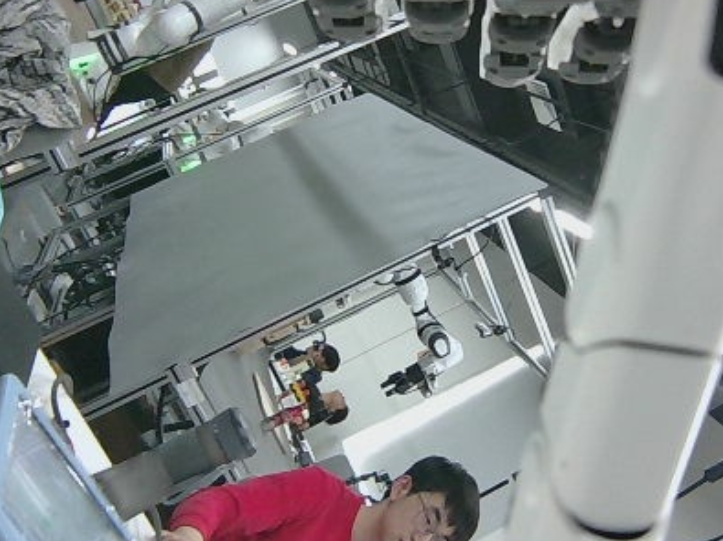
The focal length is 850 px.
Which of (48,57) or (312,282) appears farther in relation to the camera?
(312,282)

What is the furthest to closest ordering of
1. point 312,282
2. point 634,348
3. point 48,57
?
point 312,282 > point 48,57 > point 634,348

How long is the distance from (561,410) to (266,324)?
2.39m

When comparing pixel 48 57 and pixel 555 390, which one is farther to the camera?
pixel 48 57

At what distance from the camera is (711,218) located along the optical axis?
0.254ft

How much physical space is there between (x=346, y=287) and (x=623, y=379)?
2388 mm

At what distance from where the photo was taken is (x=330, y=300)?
2.48 metres

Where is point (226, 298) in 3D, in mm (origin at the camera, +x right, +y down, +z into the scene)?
(-423, 87, 2726)

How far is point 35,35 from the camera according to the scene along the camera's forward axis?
67.27 inches

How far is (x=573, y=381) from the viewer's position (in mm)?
93

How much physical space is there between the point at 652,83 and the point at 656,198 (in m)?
0.01

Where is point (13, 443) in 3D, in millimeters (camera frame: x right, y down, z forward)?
(-310, 153, 803)

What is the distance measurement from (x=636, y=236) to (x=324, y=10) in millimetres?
89

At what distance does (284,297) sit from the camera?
2.57 m

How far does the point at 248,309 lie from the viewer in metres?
2.57

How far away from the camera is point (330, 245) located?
277.2 centimetres

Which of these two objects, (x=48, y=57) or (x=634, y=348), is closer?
(x=634, y=348)

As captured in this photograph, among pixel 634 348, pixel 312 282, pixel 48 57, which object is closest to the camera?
pixel 634 348

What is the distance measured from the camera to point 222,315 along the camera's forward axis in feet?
8.59

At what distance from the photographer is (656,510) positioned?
0.09 meters

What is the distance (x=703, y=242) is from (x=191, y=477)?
118.9cm

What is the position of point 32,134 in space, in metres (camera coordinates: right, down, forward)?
(-0.640, -0.268, 1.698)

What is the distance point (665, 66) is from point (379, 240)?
2591 millimetres
